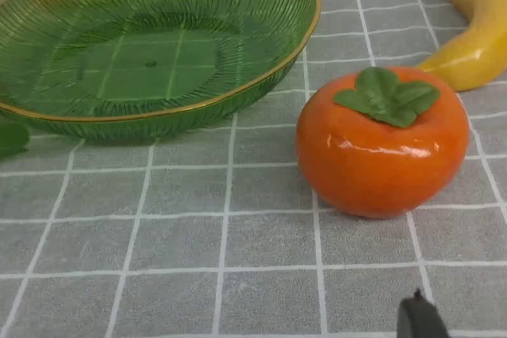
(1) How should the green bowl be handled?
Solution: Gently, by its rim
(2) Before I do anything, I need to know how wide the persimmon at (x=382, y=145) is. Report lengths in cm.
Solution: Around 7.8 centimetres
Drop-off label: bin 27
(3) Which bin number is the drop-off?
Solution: The drop-off is bin 27.
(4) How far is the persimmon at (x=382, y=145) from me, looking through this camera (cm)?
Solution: Around 25.2 centimetres
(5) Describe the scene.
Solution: A shiny orange persimmon with green leaves sits on a gray cloth with a white grid pattern. A green see-through bowl with a gold rim is at the upper left, and part of a yellow banana shows at the upper right. A small part of something green is at the left edge, and a dark tip pokes in at the bottom.
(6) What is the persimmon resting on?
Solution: A gray cloth with white lines
